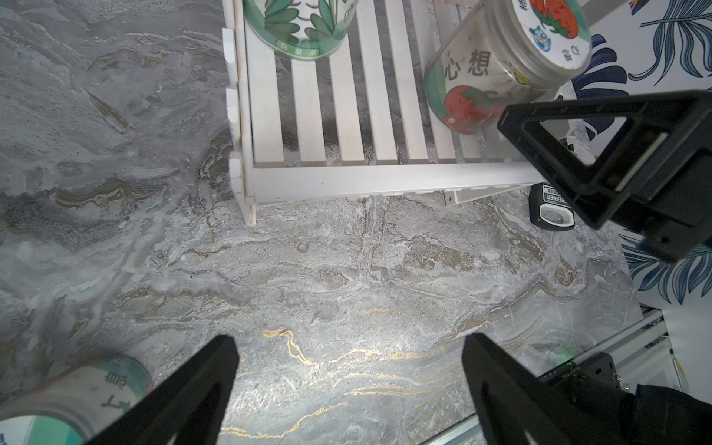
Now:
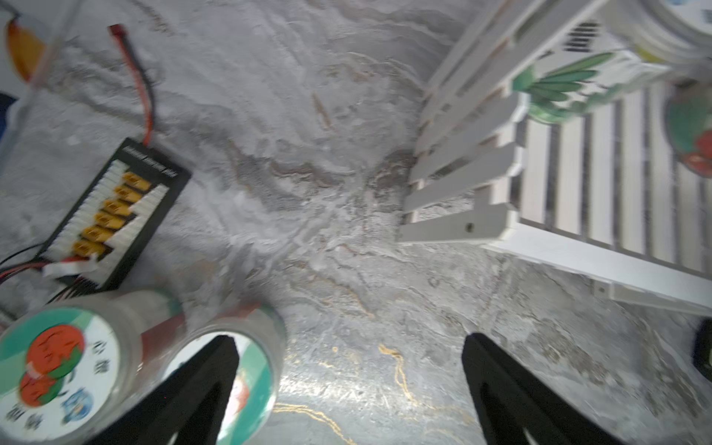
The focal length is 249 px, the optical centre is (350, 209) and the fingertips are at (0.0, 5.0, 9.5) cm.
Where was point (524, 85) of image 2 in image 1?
[261, 23]
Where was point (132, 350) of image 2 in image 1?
out of view
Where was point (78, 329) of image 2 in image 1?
out of view
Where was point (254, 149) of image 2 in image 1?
[25, 185]
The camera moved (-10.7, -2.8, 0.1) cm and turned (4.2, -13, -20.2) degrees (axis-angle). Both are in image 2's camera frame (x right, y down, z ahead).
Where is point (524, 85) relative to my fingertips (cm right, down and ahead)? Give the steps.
Same point in image 1: (261, 23)
Lens distortion: small
With the camera's turn undone = (261, 23) rotated by (-4.2, 13, 20.2) degrees = (383, 46)
Disparity in x = 383 - 524 = -141 px
Pixels from centre = 383 - 350 = 33 px
Depth = (focal length * move right - pixels from centre * move ahead) / disparity = (249 * (-10.7) - 33 * 0.1) / (-141) = (-2664.3 - 3.3) / (-141) = -2667.6 / (-141) = 18.9 cm
Right of the camera: about 13.2 cm
Down from the camera: about -8.8 cm
From the fingertips = (right, down, depth) - fingertips = (13.2, -8.8, 18.9) - (0.0, 5.0, 9.5) = (13.2, -13.8, 9.4) cm
If I closed now, would that point be between the fingertips? no
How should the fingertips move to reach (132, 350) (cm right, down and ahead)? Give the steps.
Same point in image 1: out of view, so can't triangulate
Estimated depth: about 17.4 cm
Right of the camera: about -15.2 cm
Down from the camera: about 9.3 cm
From the fingertips = (right, down, depth) - fingertips = (-15.2, 9.3, 17.4) - (0.0, 5.0, 9.5) = (-15.2, 4.3, 7.9) cm
If I closed now, would that point be between the fingertips? no
